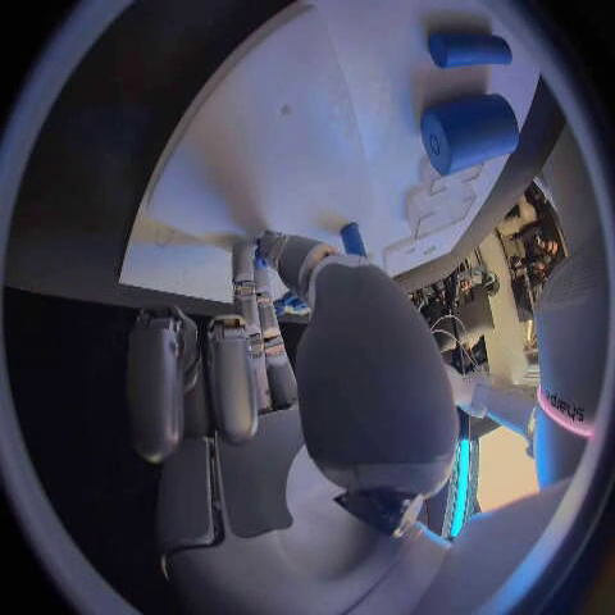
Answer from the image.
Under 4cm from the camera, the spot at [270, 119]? no
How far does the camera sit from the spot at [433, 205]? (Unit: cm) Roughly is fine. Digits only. 12
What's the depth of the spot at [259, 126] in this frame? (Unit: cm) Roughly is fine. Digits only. 6
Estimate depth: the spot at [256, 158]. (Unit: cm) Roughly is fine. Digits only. 8
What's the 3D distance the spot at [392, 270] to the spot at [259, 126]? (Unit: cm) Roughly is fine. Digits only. 31
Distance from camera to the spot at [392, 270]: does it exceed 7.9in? yes
